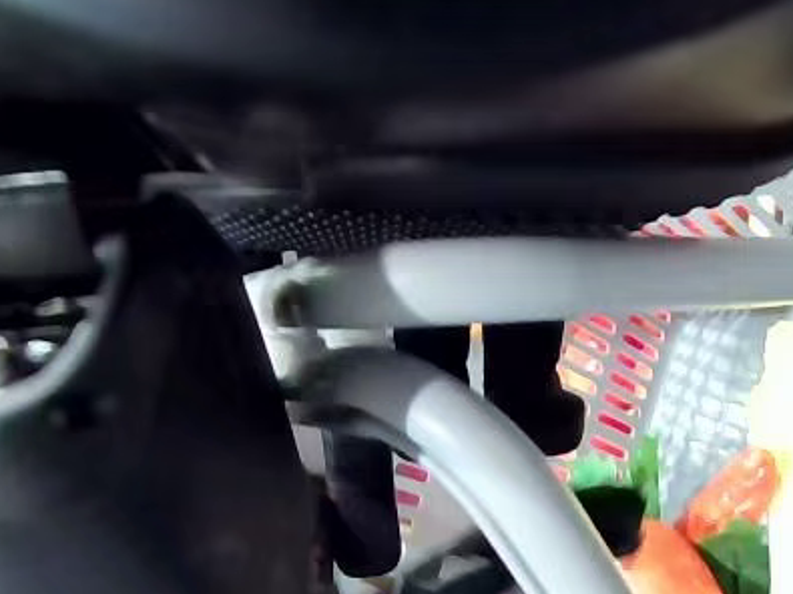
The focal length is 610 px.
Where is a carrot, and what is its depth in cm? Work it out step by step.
Pixel: (739, 492)
Endpoints: (693, 540), (776, 464)
Size in the image = √((776 - 693)² + (540 - 464)²) = 113 px
Actual size ≈ 6.0 cm
Depth = focal length · actual size / size in the image = 610 · 6.0 / 113 = 32.4 cm
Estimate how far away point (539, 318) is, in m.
0.071
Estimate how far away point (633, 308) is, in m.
0.077
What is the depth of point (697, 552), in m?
0.317
